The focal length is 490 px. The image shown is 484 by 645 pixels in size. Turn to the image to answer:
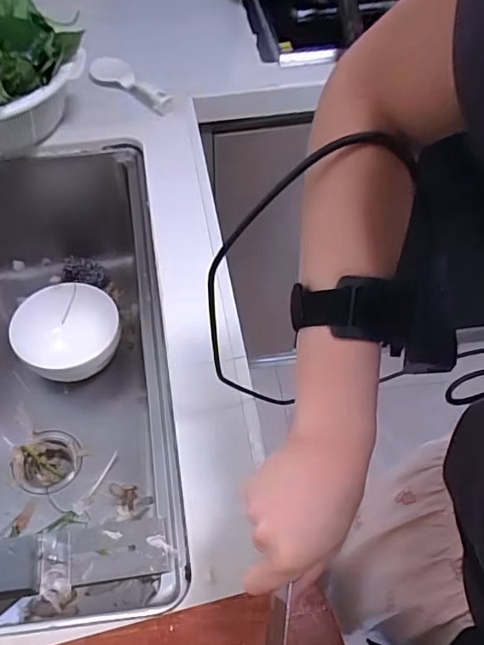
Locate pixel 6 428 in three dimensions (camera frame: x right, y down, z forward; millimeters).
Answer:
(-401, 182, 779)

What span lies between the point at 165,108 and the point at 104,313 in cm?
34.7

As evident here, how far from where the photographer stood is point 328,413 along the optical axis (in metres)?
0.295

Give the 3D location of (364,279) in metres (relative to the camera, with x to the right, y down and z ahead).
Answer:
(0.069, -0.019, 0.304)

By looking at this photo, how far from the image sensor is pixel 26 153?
0.843 metres

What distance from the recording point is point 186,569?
1.378 ft

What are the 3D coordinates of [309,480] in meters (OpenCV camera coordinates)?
(0.041, 0.098, 0.287)

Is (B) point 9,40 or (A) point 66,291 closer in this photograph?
(B) point 9,40

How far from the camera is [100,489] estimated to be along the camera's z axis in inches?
27.15

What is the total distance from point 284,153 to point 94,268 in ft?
1.287

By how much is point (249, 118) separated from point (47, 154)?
1.186 feet

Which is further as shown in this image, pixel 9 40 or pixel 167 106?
pixel 167 106

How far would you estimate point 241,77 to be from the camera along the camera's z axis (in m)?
1.404

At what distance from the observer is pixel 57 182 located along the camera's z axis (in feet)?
2.992

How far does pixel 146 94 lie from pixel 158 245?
1.098ft

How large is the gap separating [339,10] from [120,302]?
2.272 ft

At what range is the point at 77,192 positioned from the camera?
0.944m

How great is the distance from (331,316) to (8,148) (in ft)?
2.335

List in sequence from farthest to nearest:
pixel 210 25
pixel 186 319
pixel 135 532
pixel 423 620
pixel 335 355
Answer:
pixel 210 25 > pixel 186 319 > pixel 135 532 > pixel 423 620 > pixel 335 355

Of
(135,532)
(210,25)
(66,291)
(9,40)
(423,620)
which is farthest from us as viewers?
(210,25)

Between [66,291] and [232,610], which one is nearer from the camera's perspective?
[232,610]

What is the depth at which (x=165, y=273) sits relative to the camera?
2.204ft

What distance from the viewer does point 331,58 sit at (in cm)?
102.0
